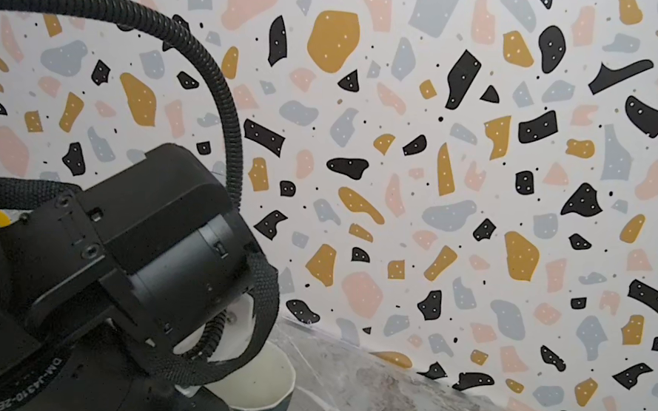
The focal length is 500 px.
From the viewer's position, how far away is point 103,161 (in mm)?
696

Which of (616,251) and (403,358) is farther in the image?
(403,358)

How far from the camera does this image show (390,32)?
0.56 metres

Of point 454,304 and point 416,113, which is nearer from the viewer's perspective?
point 416,113

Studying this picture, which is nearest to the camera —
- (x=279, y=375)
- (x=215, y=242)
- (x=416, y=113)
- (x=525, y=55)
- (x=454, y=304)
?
(x=215, y=242)

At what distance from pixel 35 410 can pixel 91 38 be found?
0.55 metres

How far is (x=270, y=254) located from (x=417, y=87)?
27.9cm

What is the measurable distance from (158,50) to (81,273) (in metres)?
0.50

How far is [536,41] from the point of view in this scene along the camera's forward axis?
1.723 ft

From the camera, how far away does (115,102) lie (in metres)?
0.67

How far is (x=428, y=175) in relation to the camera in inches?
23.33

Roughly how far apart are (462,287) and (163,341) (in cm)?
47.3

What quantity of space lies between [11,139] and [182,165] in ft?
2.02

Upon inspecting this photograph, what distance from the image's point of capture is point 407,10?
1.808ft

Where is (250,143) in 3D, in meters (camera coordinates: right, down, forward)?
(-0.092, -0.068, 0.640)

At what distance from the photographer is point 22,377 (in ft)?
0.63

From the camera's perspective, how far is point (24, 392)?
0.19 m

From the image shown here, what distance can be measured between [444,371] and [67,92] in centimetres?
59.3

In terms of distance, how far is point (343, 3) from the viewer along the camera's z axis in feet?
1.86

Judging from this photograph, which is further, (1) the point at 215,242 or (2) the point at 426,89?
(2) the point at 426,89

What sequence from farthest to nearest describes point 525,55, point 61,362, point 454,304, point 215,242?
point 454,304 → point 525,55 → point 215,242 → point 61,362

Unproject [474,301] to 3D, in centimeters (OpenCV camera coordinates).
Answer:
(19.0, 11.7, 61.9)

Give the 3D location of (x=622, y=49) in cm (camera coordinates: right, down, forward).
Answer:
(30.9, -15.2, 50.4)
